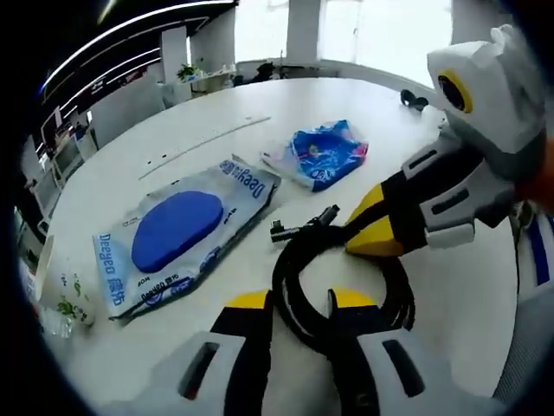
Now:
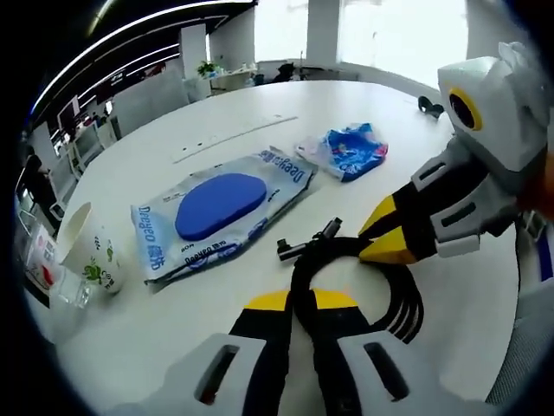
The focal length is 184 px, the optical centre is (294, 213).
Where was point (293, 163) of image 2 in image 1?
[253, 174]
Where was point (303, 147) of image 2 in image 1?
[268, 154]
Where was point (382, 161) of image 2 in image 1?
[360, 163]
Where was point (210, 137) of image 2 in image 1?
[176, 147]
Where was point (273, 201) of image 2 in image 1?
[229, 224]
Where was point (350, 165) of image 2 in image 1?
[322, 171]
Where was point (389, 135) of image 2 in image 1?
[370, 133]
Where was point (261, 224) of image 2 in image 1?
[214, 255]
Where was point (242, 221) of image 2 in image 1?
[196, 249]
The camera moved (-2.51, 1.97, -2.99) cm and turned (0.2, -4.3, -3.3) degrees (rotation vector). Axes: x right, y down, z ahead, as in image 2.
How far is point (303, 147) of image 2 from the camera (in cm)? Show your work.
Same point in image 1: (268, 154)
Lens distortion: small
Without the rotation = (268, 154) rotated by (-0.2, 4.3, 3.3) degrees = (285, 154)
Disparity in x = 285 - 303 = -18 px
Pixels from centre = 285 - 294 = -9 px
Depth = (focal length * move right - pixels from centre * move ahead) / disparity = (184 * (-2.51) - (-9) * (-2.99)) / (-18) = (-461.84 - 26.91) / (-18) = -488.75 / (-18) = 27.2 cm
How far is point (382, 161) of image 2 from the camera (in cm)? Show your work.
Same point in image 1: (360, 163)
Lens distortion: too large to triangulate
Depth: about 26.7 cm
